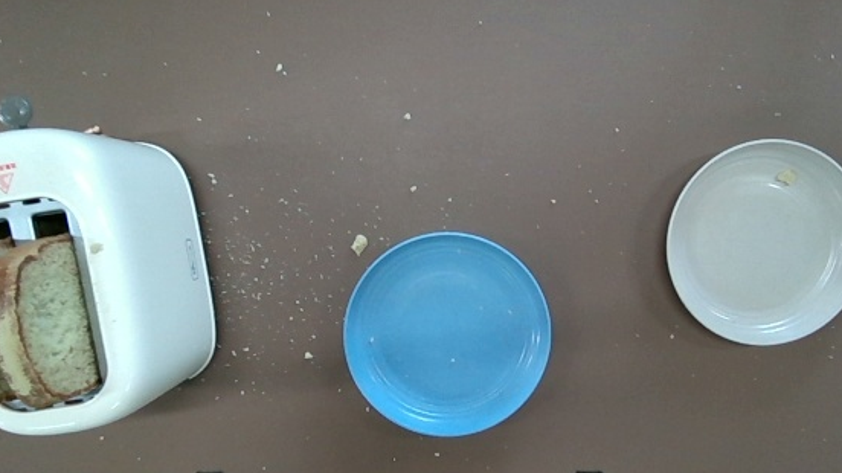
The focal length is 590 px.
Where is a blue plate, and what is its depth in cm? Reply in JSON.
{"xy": [447, 333], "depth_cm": 58.1}
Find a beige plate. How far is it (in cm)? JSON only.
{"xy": [768, 243], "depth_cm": 57.3}
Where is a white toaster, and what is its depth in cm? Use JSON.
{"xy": [130, 255], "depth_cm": 43.4}
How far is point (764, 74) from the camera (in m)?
0.568
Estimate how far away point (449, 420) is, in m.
0.579
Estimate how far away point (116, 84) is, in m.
0.561
